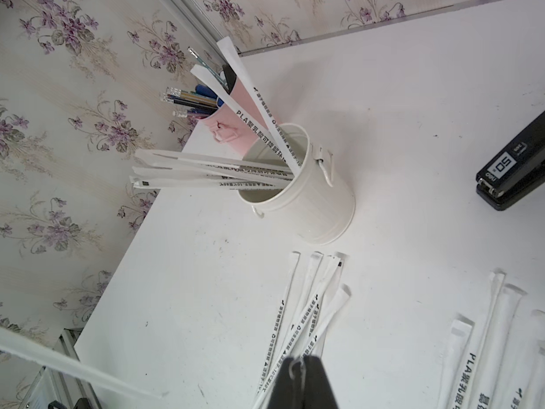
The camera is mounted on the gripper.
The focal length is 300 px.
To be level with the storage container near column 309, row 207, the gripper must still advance 21.2 cm.
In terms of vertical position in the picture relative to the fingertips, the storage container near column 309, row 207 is further up.
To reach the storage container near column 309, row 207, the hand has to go right.
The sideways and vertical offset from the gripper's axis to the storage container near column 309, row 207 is 1.2 cm to the right and 5.4 cm down.
